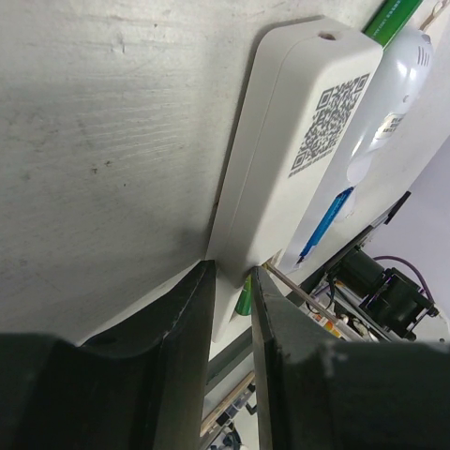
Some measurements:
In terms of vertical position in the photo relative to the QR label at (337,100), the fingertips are further down.
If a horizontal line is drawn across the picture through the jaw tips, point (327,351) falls below it.
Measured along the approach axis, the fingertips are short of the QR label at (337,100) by 0.009 meters.
